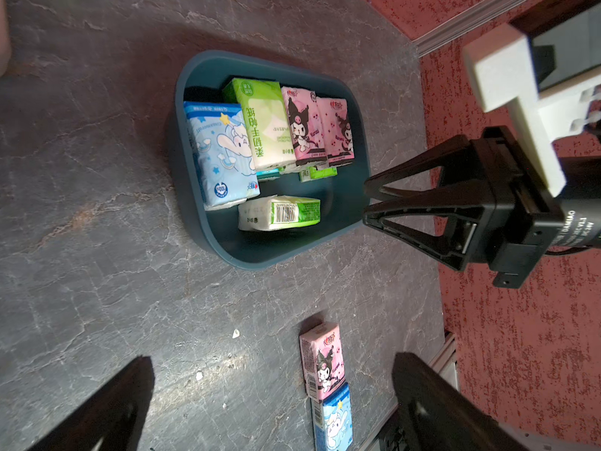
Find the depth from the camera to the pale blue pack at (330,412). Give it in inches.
approx. 12.3 inches
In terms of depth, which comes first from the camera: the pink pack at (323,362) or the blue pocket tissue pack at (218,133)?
the blue pocket tissue pack
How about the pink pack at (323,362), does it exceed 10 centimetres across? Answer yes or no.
no
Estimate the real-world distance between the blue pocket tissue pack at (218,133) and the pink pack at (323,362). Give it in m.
approx. 0.269 metres
